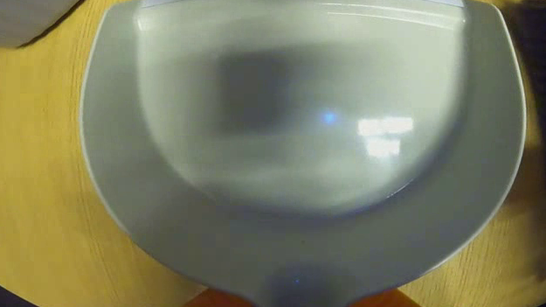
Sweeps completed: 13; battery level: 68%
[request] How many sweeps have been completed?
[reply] 13 sweeps
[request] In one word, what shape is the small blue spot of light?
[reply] Round
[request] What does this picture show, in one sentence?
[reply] It shows a close view of a wide grey object, likely a dustpan, over a yellowish wooden surface.
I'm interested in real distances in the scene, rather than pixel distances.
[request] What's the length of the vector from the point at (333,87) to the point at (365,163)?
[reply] 4.6 centimeters
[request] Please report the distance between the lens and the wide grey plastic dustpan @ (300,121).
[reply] 13.5 centimeters
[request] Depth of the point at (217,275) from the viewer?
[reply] 10.6 centimeters
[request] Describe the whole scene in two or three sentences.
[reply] A wide, shiny grey object that looks like a dustpan fills most of the view, above a light wooden surface. Bright white reflections and a small blue spot show on it. Orange parts peek in at the bottom edge, and part of another grey object is at the top left.
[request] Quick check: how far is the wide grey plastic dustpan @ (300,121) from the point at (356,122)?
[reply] 2.8 centimeters
